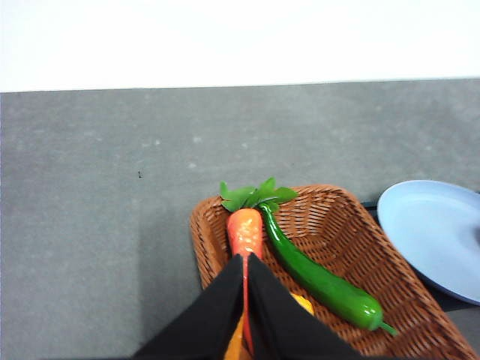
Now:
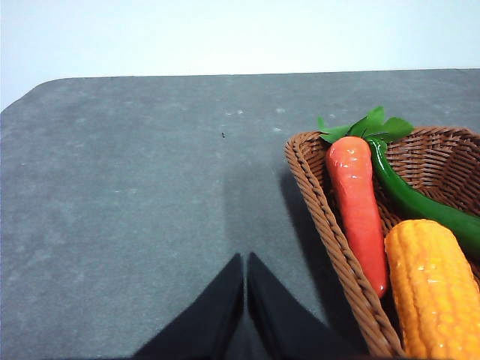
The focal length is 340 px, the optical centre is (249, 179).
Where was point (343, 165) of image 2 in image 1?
[238, 237]
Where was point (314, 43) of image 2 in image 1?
[231, 60]
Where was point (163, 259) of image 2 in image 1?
[81, 334]
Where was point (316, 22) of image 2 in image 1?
[231, 41]
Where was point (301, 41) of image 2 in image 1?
[217, 58]
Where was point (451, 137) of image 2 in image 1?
[329, 195]
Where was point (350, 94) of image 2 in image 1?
[263, 116]
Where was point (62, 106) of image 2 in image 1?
out of view
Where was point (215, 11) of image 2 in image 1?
[128, 28]
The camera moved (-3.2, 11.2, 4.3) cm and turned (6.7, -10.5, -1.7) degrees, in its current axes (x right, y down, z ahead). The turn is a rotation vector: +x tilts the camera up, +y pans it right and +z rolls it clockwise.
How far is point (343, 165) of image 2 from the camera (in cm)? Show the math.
In image 1: (238, 237)
Lens distortion: small
Corrected for the turn = (238, 237) rotated by (-6.7, 10.5, 1.7) degrees = (299, 280)
Shift in y = 280 - 165 = 115 px
Pixels from centre = 280 - 179 = 101 px
Depth = (focal length * move down - pixels from centre * move ahead) / shift = (340 * 11.2 - 101 * 4.3) / 115 = (3808 - 434.3) / 115 = 3373.7 / 115 = 29.3 cm
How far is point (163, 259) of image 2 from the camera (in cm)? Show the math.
In image 1: (81, 334)
Lens distortion: small
Corrected for the turn = (81, 334) rotated by (-6.7, 10.5, 1.7) degrees = (141, 367)
Shift in y = 367 - 259 = 108 px
Pixels from centre = 367 - 179 = 188 px
Depth = (focal length * move down - pixels from centre * move ahead) / shift = (340 * 11.2 - 188 * 4.3) / 108 = (3808 - 808.4) / 108 = 2999.6 / 108 = 27.8 cm
